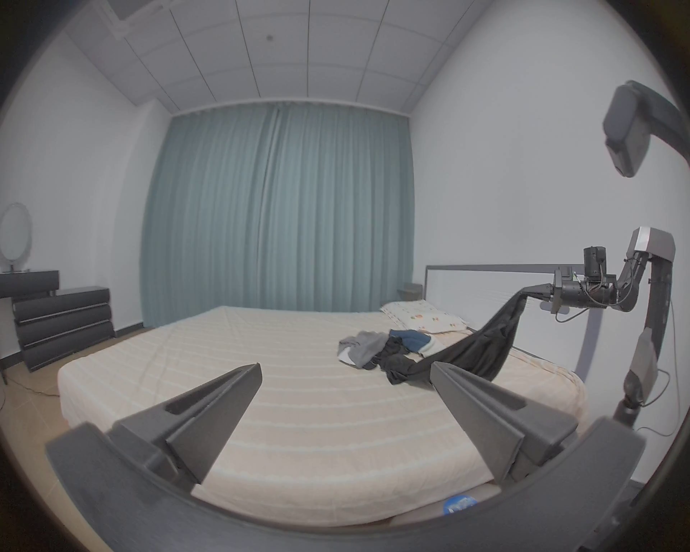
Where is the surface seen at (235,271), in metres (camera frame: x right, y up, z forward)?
(-1.127, 0.046, 1.771)

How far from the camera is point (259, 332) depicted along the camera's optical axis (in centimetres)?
102.6

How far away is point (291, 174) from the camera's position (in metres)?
1.813

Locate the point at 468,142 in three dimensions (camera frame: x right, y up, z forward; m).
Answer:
(0.929, 0.996, 1.037)

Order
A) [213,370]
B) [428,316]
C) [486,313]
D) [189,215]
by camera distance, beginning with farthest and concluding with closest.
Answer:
1. [189,215]
2. [428,316]
3. [486,313]
4. [213,370]

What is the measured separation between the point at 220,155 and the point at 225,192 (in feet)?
1.651

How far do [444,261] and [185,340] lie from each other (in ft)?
6.117

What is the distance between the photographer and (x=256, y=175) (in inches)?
69.21

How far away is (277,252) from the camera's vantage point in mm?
1833

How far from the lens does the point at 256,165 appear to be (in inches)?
68.87

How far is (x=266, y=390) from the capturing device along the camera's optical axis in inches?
20.32

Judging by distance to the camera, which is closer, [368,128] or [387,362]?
[387,362]

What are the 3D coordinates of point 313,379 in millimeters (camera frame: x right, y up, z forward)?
(-108, -368, 609)

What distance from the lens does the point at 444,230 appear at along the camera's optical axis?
146.4 centimetres

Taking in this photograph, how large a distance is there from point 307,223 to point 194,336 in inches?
56.29

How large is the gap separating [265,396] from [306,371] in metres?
0.197

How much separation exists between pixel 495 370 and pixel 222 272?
2189 millimetres

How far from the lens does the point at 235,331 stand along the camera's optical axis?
987mm

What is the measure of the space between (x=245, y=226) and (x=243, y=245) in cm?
20.0

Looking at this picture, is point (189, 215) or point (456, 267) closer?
point (456, 267)

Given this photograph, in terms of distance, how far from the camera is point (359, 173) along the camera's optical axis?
1.923 m

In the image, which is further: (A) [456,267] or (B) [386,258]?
(B) [386,258]

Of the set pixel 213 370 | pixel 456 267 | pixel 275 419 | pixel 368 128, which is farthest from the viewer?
pixel 368 128
